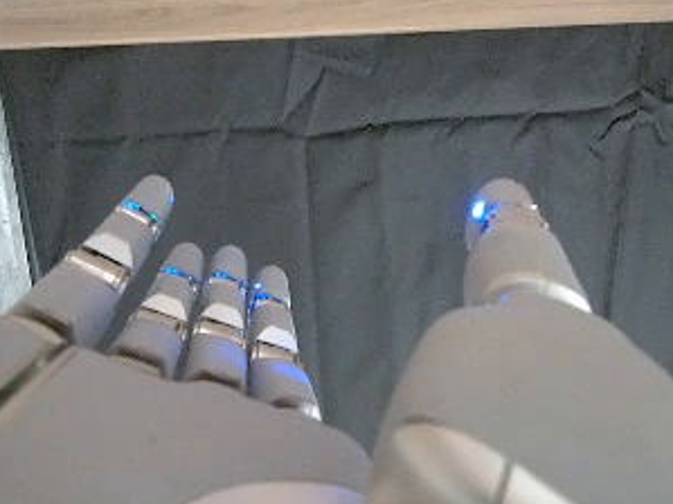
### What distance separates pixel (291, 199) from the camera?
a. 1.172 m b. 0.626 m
b

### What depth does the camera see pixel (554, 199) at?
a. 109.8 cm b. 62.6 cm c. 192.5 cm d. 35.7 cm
b

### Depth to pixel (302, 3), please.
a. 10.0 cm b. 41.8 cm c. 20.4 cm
b

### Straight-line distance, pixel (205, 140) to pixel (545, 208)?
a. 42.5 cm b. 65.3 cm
a

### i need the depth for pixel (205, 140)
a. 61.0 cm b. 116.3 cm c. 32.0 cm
a

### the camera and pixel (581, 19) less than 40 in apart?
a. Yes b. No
a

